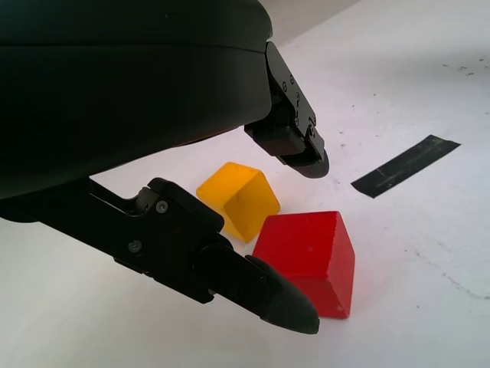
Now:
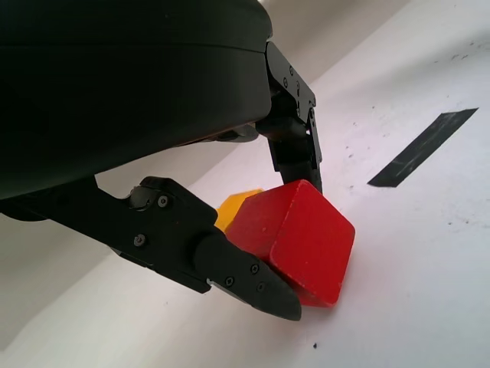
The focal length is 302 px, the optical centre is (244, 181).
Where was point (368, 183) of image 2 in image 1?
[352, 184]
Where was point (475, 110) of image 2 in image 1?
[458, 145]
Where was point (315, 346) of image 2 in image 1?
hidden
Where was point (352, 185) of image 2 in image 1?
[339, 181]
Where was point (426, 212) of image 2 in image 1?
[391, 233]
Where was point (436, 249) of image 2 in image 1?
[390, 268]
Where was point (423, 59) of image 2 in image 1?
[434, 55]
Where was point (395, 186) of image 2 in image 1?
[373, 197]
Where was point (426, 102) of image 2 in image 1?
[422, 113]
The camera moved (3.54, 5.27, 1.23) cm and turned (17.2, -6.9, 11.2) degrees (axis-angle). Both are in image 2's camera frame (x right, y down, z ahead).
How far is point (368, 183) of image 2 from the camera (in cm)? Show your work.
Match in image 1: (352, 184)
Lens distortion: small
Without the rotation = (352, 184) rotated by (-17.2, 6.9, -11.2) degrees = (408, 252)
Shift in y = 252 - 183 = 69 px
Pixels from centre = 252 - 181 = 71 px
Depth = (focal length × move down - pixels from centre × move ahead) / shift = (302 × 5.27 - 71 × 1.23) / 69 = (1591.54 - 87.33) / 69 = 1504.21 / 69 = 21.8 cm
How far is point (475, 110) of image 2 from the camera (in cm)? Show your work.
Match in image 1: (458, 145)
Lens distortion: small
Without the rotation = (458, 145) rotated by (-17.2, 6.9, -11.2) degrees = (511, 188)
Shift in y = 188 - 110 = 78 px
Pixels from centre = 188 - 181 = 7 px
Depth = (focal length × move down - pixels from centre × move ahead) / shift = (302 × 5.27 - 7 × 1.23) / 78 = (1591.54 - 8.61) / 78 = 1582.93 / 78 = 20.3 cm
